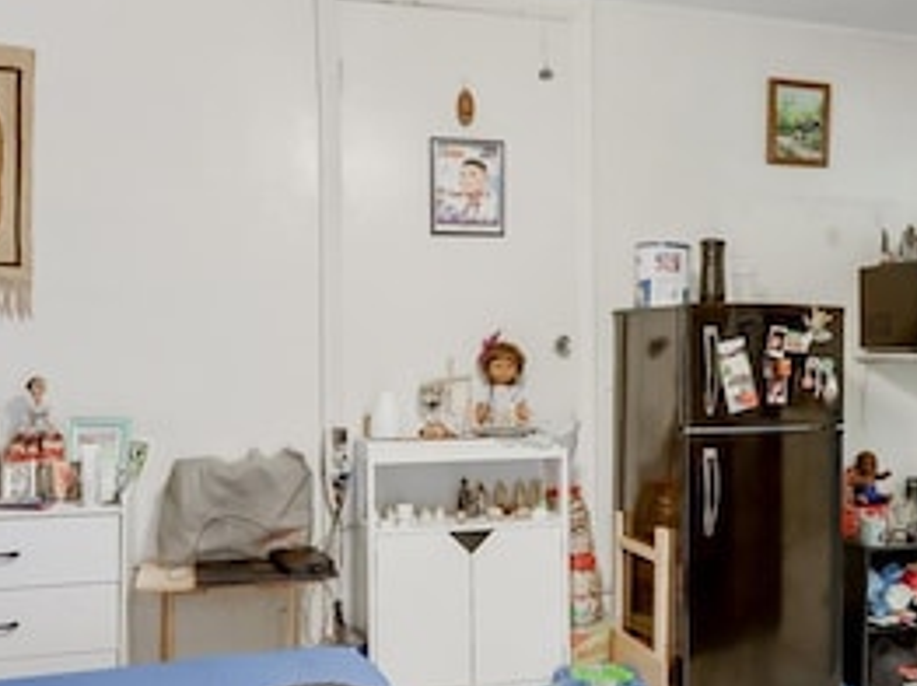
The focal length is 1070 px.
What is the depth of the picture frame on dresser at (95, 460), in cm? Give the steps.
Endpoints: (99, 416), (99, 505)
True span ~ 28.0 cm
Span in the image = 505 - 416 = 89 px
Distance = focal length * true span / span in the image = 1070 * 28.0 / 89 = 336.6 cm
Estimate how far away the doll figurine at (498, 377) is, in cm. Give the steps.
Endpoints: (498, 332), (497, 435)
True span ~ 37.6 cm
Span in the image = sqrt((498 - 497)**2 + (435 - 332)**2) = 103 px
Distance = focal length * true span / span in the image = 1070 * 37.6 / 103 = 390.6 cm
